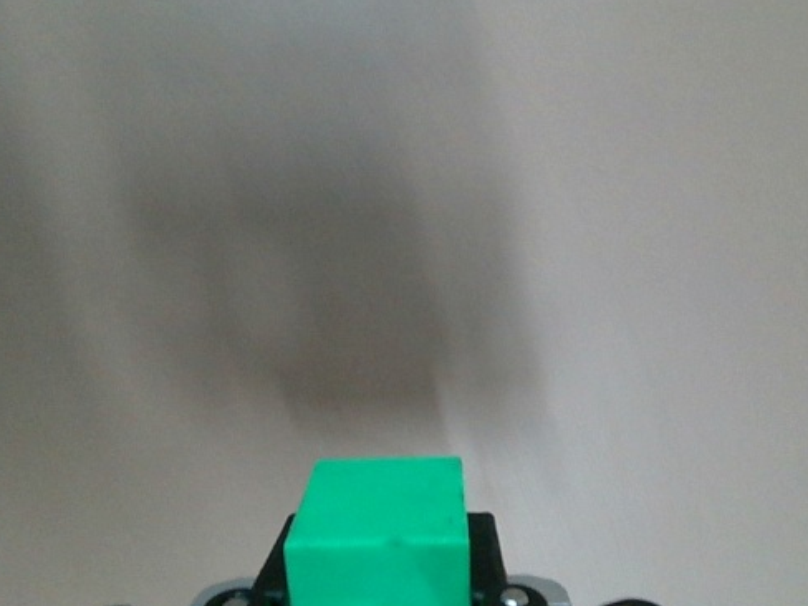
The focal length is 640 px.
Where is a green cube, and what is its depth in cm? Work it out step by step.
Pixel: (376, 578)
Endpoints: (287, 579), (469, 573)
Size in the image = √((469 − 287)² + (579 − 573)²) = 182 px
Actual size ≈ 3.4 cm
Distance from the camera = focal length × actual size ÷ size in the image = 640 × 3.4 ÷ 182 = 12.0 cm
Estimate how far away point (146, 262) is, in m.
0.212
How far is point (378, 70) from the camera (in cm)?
21.0
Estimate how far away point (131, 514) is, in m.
0.215
